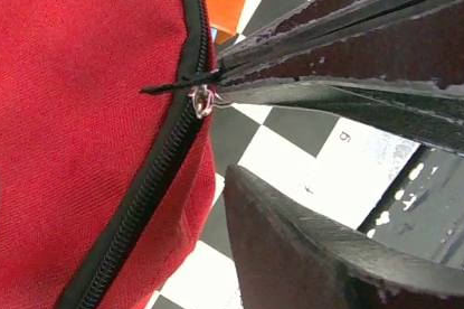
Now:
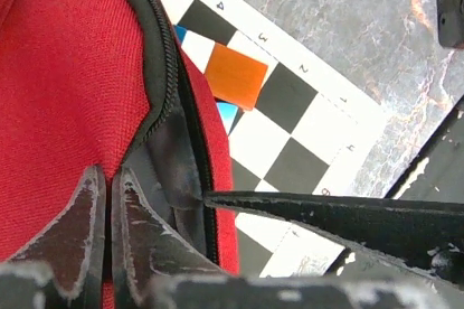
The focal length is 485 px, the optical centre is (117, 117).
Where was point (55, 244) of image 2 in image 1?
on the gripper
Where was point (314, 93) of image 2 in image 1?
hidden
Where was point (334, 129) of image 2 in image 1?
hidden
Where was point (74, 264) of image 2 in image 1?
on the gripper
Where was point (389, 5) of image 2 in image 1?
out of view
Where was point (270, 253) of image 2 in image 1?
hidden
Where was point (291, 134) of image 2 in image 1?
hidden
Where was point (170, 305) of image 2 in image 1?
on the gripper
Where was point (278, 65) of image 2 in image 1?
out of view
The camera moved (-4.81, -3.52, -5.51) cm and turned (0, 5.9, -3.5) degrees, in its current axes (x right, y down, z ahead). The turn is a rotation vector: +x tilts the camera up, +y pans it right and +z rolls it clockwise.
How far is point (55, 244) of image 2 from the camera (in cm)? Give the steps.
In image 1: it moves with the camera, so can't triangulate
Depth ≈ 8.6 cm
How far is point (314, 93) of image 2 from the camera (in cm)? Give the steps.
In image 1: hidden, so can't triangulate
Depth ≈ 34.3 cm
